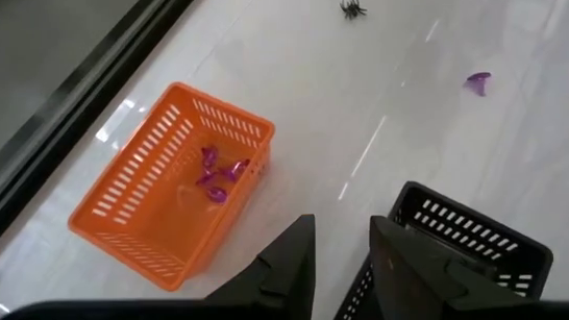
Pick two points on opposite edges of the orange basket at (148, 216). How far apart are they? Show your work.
True size ≈ 15.0 cm
Edges: (125, 262), (227, 103)
Apparent size = √((227 - 125)² + (262 - 103)²) = 189 px
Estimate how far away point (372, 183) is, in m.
0.32
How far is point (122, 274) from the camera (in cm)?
30.7
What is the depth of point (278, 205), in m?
0.32
